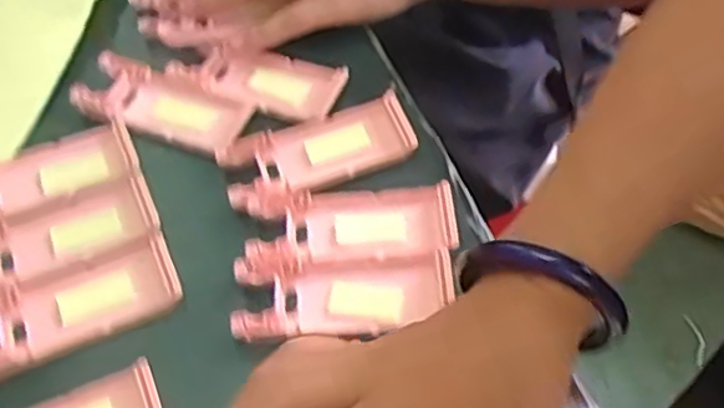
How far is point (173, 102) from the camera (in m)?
0.431
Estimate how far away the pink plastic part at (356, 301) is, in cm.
36.2
